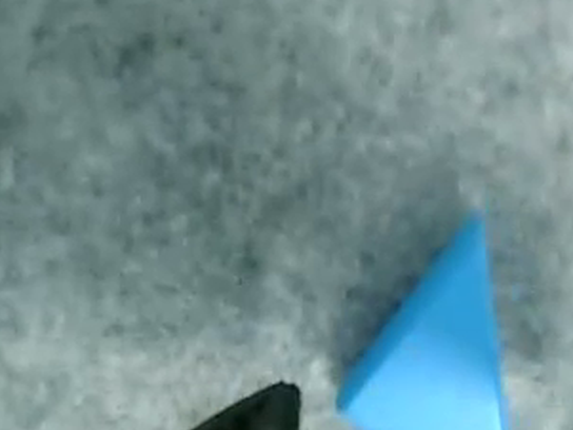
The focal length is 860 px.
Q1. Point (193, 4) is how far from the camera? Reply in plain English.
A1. The depth is 12.3 cm.

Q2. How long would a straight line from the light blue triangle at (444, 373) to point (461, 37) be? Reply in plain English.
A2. That's roughly 4.8 cm.

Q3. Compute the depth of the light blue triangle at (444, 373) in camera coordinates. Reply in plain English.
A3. The camera is 12.1 cm from the light blue triangle at (444, 373).

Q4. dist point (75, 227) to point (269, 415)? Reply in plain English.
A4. Roughly 4.3 cm.

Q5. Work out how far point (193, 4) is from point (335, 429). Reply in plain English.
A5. About 6.8 cm apart.

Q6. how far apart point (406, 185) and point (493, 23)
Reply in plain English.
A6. Just about 2.6 cm.

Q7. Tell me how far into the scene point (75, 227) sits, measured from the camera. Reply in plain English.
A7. That's 13.1 cm.

